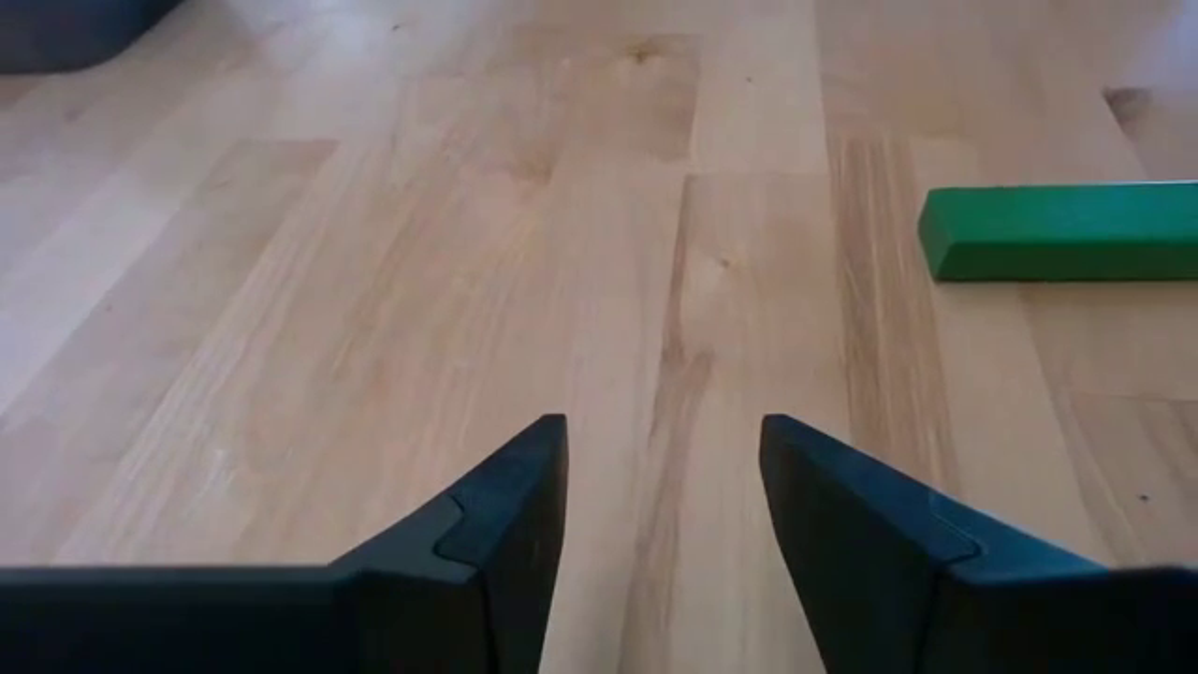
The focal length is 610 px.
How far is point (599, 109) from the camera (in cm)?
23.8
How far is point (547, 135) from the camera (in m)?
0.231
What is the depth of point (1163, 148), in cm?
19.3
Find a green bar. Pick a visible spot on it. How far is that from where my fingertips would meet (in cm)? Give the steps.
Where the fingertips would meet: at (660, 450), depth ≈ 11.0 cm
Green bar: at (1054, 233), depth ≈ 15.6 cm
Forward = object depth − fingertip depth = 15.6 − 11.0 = 4.6 cm
Right of the fingertips ≈ 10.7 cm
Down from the fingertips ≈ -4.8 cm
Total distance = √(forward² + right² + down²) = √(4.6² + 10.7² + (-4.8)²) = 12.6 cm
